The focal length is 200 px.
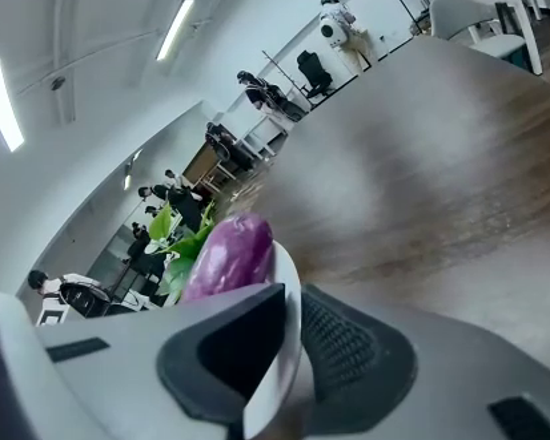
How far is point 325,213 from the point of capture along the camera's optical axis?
1.221 ft

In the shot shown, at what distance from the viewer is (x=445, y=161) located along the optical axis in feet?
0.690

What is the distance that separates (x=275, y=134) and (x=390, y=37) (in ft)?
10.558

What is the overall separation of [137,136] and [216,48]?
254.8 centimetres

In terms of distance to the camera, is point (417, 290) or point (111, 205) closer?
point (417, 290)

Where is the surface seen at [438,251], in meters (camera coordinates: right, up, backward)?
(0.168, -0.039, -0.172)

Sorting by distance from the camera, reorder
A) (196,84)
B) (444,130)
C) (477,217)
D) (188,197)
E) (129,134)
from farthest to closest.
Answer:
(196,84), (129,134), (188,197), (444,130), (477,217)

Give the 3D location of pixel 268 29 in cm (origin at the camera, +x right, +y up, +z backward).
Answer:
(-22.6, 363.3, -288.1)

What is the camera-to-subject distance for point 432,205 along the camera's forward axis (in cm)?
20.3

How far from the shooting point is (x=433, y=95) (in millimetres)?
286

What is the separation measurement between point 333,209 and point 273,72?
4.419 metres

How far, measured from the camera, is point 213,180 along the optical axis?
19.257ft

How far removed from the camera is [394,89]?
1.382 ft

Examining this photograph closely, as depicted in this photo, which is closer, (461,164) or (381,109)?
(461,164)

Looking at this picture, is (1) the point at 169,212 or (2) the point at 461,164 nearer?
(2) the point at 461,164

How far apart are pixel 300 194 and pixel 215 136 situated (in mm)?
4479

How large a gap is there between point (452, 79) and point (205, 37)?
16.893ft

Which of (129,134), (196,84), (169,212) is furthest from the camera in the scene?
(196,84)

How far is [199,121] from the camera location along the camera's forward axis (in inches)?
220.55

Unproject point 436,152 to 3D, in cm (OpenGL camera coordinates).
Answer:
(23.7, 9.4, -23.1)

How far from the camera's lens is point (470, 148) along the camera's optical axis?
0.183 meters

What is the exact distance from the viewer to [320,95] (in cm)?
350.3
